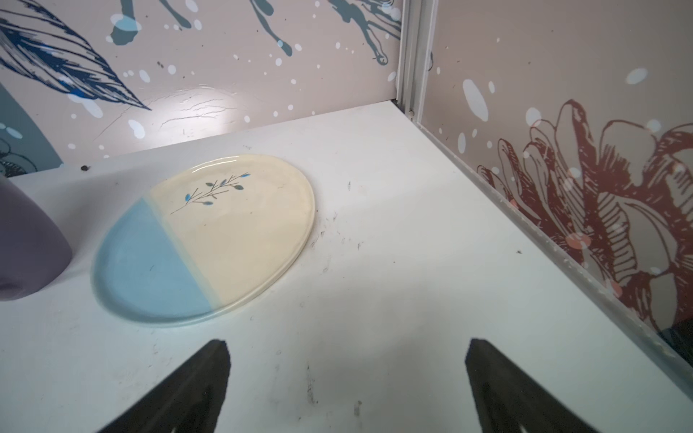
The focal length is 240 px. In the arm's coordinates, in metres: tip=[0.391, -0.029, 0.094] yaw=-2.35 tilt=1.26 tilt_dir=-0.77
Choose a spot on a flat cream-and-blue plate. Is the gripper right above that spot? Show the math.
Flat cream-and-blue plate: at (209, 239)
Spot straight below the gripper: (352, 402)
Error right in the image ≈ -0.138 m
Error up in the image ≈ 0.121 m
Image right, in the arm's axes = (cos(yaw), sin(yaw)) = (cos(-2.35), sin(-2.35)) = (-0.703, -0.711)
Image up, in the arm's axes = (-sin(yaw), cos(yaw)) = (0.711, -0.703)
Move = error right × image right + error up × image up = -0.138 × (-0.703, -0.711) + 0.121 × (0.711, -0.703) = (0.183, 0.013) m
Target = tip + move = (0.391, -0.029) + (0.183, 0.013) = (0.574, -0.016) m
Length of the move = √(0.183² + 0.013²) = 0.183 m
Lined up (within 0.02 m)? 0.183 ≥ 0.02, so no
